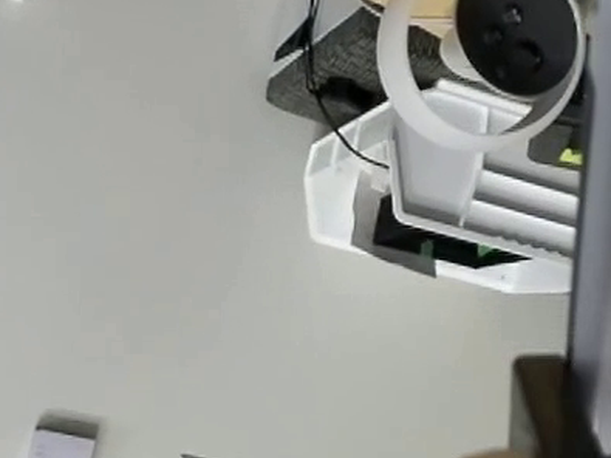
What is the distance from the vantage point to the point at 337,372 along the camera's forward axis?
6.193 ft

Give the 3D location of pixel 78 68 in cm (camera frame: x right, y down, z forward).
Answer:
(-34.5, -24.3, 178.9)

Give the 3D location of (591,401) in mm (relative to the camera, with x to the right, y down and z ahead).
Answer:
(40, 24, 155)

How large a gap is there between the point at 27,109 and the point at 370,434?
0.76m

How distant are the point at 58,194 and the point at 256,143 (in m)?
0.32

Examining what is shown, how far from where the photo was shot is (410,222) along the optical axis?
142.9 centimetres

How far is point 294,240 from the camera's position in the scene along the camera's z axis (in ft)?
6.14

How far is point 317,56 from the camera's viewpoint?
1.50m

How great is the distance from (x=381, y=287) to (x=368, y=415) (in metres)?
0.22

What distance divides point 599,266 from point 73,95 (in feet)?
5.57

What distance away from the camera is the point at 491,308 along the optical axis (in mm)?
1944

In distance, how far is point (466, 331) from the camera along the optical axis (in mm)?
1935

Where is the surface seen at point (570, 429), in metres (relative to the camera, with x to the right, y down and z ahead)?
(0.033, 0.025, 0.140)

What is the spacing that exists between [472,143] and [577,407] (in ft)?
1.33

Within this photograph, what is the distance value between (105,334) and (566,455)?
1.71 metres

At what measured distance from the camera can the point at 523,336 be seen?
195.6 centimetres

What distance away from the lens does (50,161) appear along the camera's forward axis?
1779mm

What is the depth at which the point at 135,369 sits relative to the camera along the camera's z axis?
1.81m
